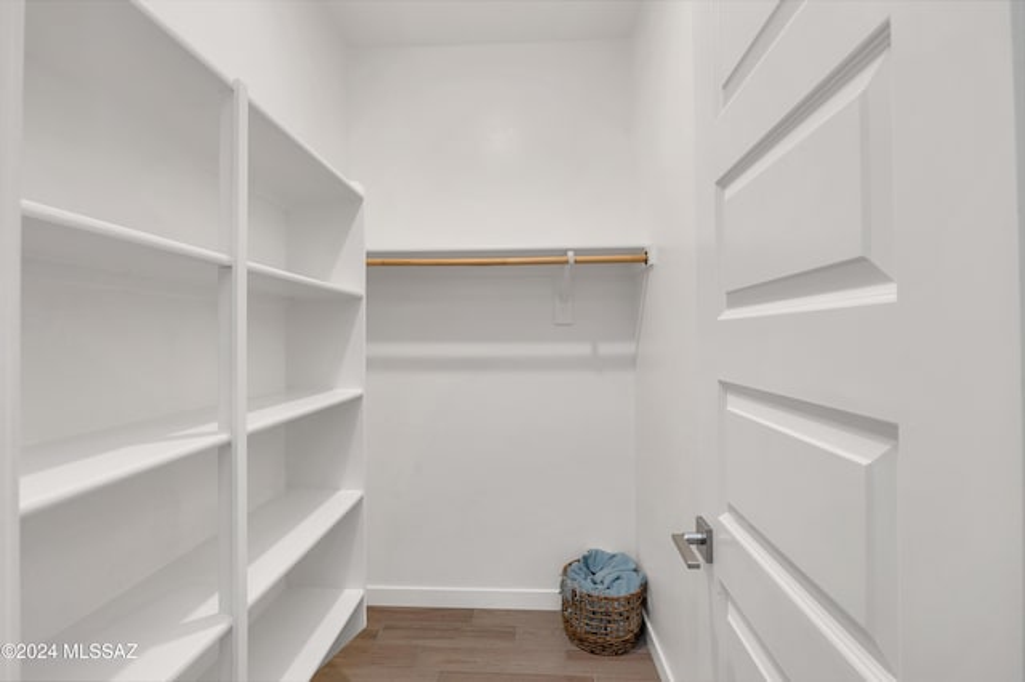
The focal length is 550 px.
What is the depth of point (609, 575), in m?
2.221
